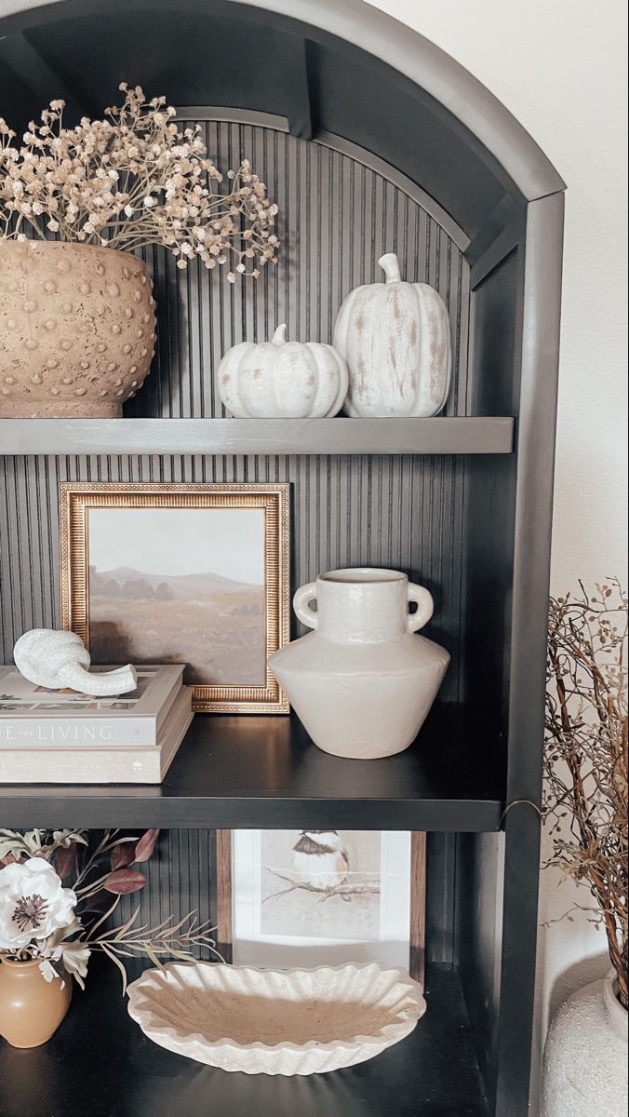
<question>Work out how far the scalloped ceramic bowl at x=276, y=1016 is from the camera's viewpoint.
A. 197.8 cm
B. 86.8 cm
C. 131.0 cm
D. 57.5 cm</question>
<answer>A</answer>
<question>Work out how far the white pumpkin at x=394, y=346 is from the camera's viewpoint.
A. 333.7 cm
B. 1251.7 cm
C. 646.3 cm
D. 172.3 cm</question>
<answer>D</answer>
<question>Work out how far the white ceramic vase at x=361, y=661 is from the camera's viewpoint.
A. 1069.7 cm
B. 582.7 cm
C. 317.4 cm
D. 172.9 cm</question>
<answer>D</answer>
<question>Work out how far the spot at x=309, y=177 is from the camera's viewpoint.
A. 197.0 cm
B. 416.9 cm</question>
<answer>A</answer>
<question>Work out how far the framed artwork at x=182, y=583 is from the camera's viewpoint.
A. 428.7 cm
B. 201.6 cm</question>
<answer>B</answer>
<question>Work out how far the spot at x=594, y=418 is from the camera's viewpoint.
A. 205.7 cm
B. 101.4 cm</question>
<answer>A</answer>
